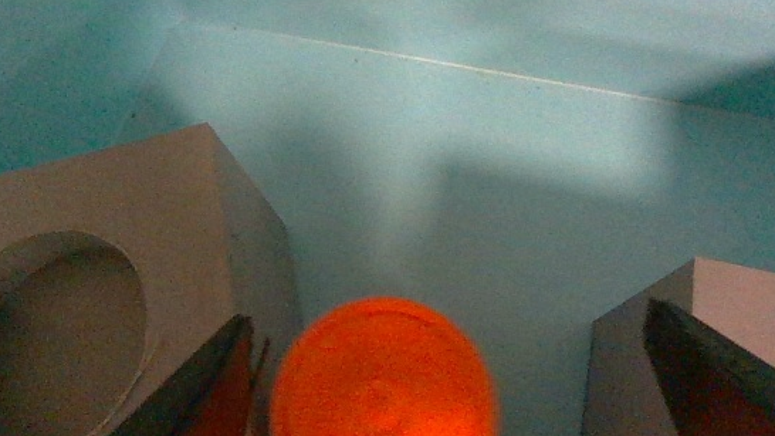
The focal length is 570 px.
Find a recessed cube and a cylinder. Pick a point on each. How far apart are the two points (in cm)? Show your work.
Recessed cube: pixel (68, 301), depth ≈ 13.7 cm
Cylinder: pixel (382, 405), depth ≈ 11.0 cm
Gap in the image plane ≈ 7.8 cm
Depth gap = 13.7 - 11.0 = 2.7 cm
Distance = √(gap in the image plane² + depth gap²) = √(7.8² + 2.7²) = 8.3 cm
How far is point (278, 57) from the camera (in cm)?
25.8
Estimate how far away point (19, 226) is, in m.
0.138
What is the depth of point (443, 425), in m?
0.108
